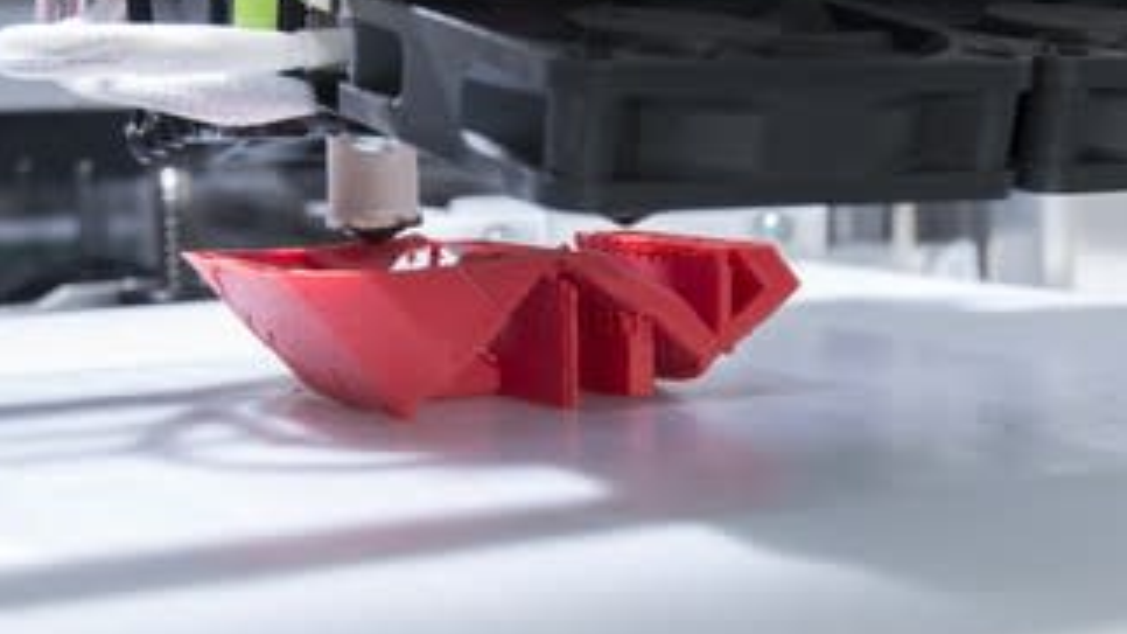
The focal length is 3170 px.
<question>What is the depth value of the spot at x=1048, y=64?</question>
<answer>The camera is 37.1 cm from the spot at x=1048, y=64.</answer>
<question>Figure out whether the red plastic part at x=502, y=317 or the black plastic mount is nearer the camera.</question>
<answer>That's the black plastic mount.</answer>
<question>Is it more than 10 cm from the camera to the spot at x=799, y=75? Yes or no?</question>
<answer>Yes.</answer>
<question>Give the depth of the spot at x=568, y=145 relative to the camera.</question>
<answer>It's roughly 35.1 cm from the lens.</answer>
